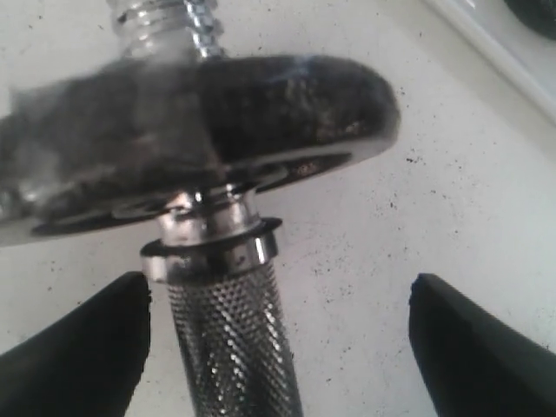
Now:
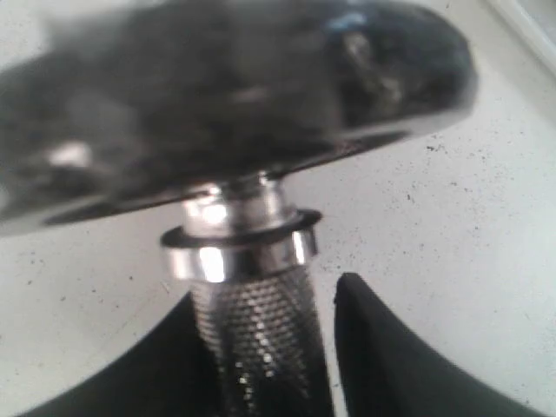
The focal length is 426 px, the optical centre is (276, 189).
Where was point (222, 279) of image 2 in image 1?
moved
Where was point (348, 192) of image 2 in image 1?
[335, 201]
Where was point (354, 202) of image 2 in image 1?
[341, 211]
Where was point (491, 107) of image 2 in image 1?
[465, 121]
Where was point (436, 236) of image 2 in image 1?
[418, 240]
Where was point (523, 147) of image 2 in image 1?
[497, 156]
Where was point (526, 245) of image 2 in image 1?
[504, 247]
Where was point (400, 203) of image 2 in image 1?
[383, 211]
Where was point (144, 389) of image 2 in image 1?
on the gripper
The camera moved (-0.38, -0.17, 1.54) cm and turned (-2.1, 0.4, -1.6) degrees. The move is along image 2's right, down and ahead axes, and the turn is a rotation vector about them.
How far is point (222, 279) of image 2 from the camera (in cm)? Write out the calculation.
Same point in image 1: it moved, so can't triangulate
Estimated depth ≈ 7.8 cm
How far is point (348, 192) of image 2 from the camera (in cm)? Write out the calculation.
Same point in image 1: (335, 201)
Lens distortion: small
Corrected for the turn = (335, 201) rotated by (2.1, -0.4, 1.6) degrees = (332, 187)
Parallax in x = 332 - 348 = -16 px
Pixels from centre = 332 - 276 = 56 px
Depth = (focal length · move right - pixels from centre · move ahead) / parallax = (426 · (-0.38) - 56 · 1.54) / (-16) = (-161.88 - 86.24) / (-16) = -248.12 / (-16) = 15.5 cm
